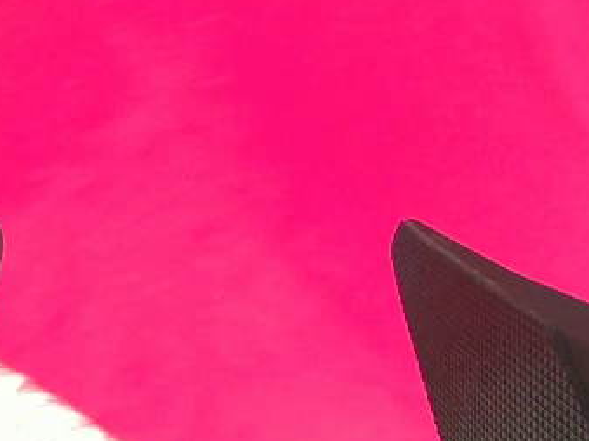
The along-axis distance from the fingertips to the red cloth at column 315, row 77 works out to 12.7 centimetres.
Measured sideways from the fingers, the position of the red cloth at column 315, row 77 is 5.1 centimetres to the right.
